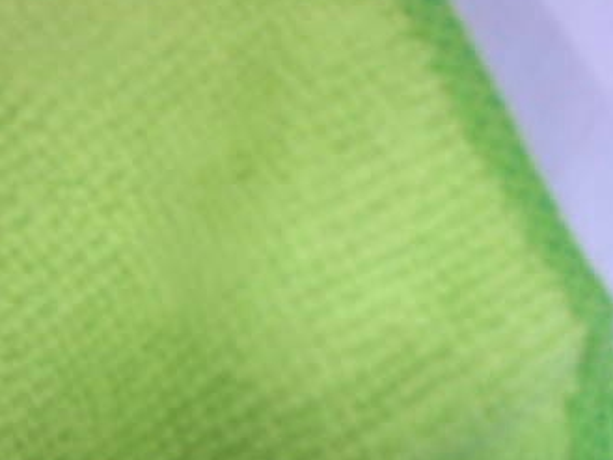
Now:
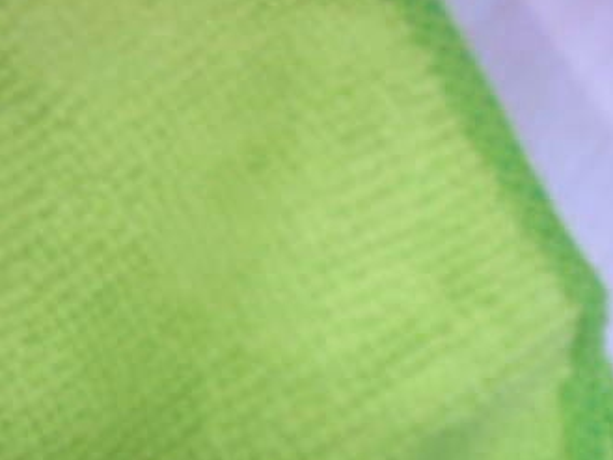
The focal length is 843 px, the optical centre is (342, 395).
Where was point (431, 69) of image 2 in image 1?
moved
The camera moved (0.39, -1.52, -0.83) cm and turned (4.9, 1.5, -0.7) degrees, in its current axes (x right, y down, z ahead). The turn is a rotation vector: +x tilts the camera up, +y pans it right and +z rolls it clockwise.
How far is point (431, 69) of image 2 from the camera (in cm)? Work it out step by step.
Same point in image 1: it moved, so can't triangulate
Depth: about 8.6 cm
